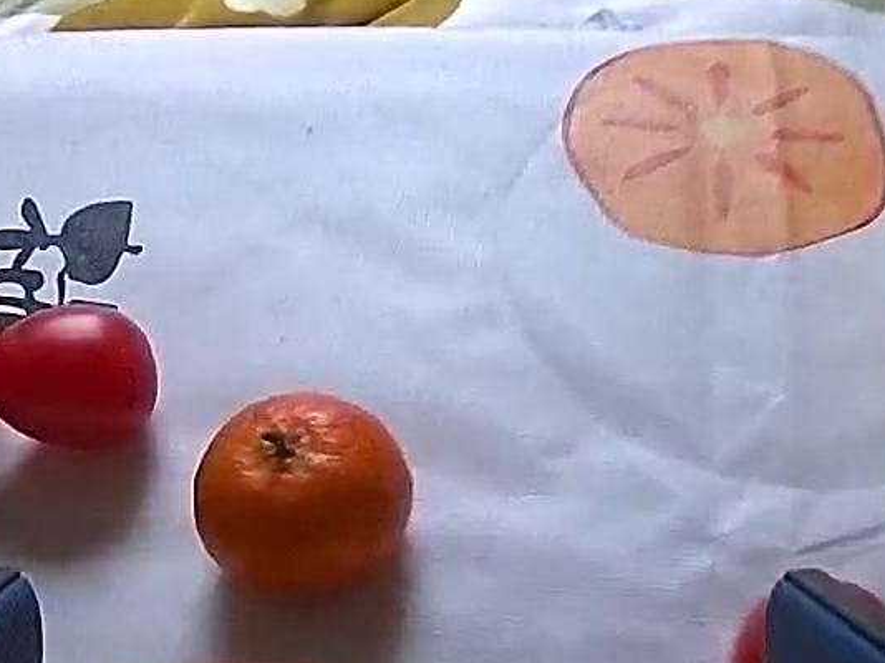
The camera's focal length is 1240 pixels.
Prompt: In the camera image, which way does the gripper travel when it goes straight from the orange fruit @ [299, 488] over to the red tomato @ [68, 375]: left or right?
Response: Left

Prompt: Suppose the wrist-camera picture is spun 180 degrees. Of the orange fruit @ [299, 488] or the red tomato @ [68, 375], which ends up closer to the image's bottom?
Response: The red tomato

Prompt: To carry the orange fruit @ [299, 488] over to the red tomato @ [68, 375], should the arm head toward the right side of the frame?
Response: No

